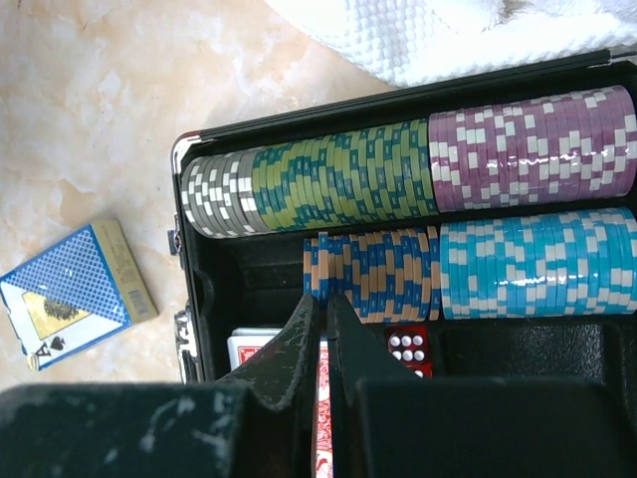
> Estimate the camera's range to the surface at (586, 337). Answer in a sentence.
In camera coordinates, the surface at (586, 337) has a depth of 7.0 inches.
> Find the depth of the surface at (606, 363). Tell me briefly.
The surface at (606, 363) is at a depth of 6.9 inches.
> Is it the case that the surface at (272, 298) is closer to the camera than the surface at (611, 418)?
Nope.
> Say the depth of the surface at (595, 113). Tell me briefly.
The depth of the surface at (595, 113) is 5.5 inches.
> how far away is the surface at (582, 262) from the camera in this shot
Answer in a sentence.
Seen from the camera, the surface at (582, 262) lies at a depth of 5.6 inches.
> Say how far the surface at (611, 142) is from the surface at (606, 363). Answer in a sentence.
Measured point to point, the surface at (611, 142) and the surface at (606, 363) are 3.8 inches apart.
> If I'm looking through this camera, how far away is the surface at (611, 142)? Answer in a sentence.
The picture puts the surface at (611, 142) at a depth of 5.3 inches.
